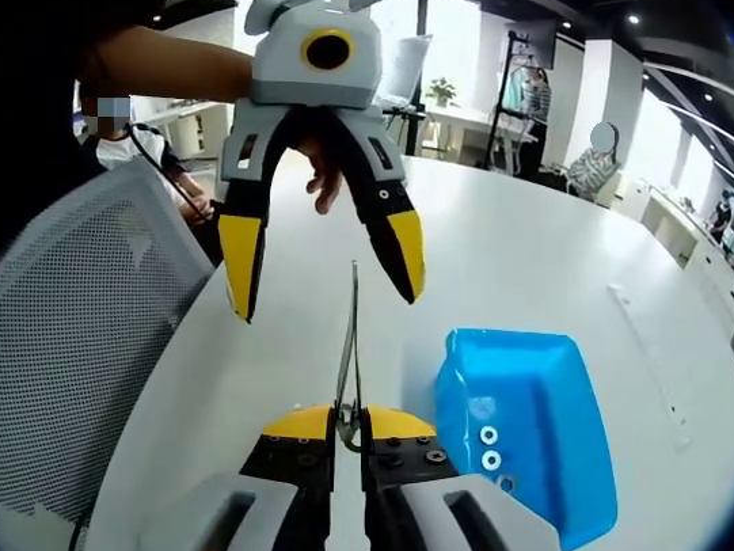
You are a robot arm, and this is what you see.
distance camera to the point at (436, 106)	93.1 inches
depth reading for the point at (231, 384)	7.7 inches
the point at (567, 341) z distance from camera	7.6 inches
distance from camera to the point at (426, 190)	20.6 inches
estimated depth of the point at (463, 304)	11.5 inches
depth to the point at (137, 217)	8.5 inches
